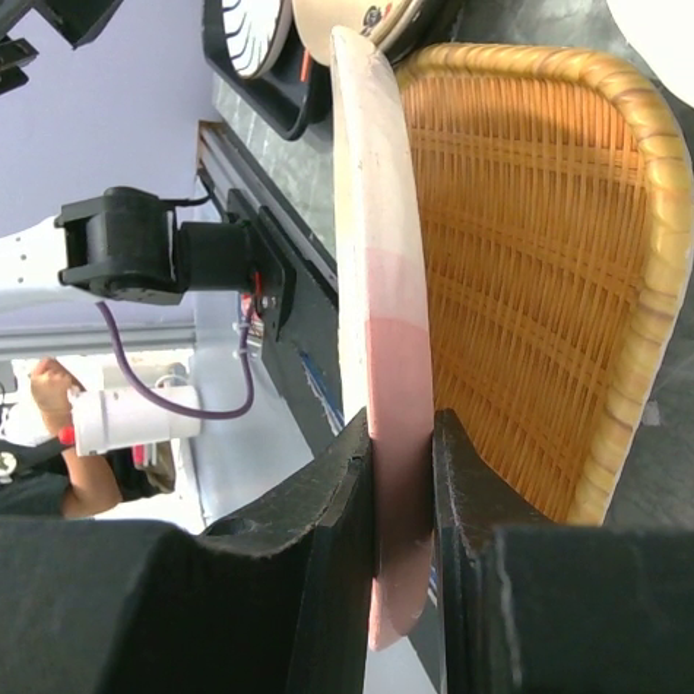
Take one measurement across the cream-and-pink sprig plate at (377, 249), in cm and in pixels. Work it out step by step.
True span ≈ 14.5 cm
Edge pixels: (373, 42), (396, 641)
Span in pixels = √((396 - 373)² + (641 - 42)²) = 599 px
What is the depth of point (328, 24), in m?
0.290
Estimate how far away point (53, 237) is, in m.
0.449
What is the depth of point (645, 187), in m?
0.157
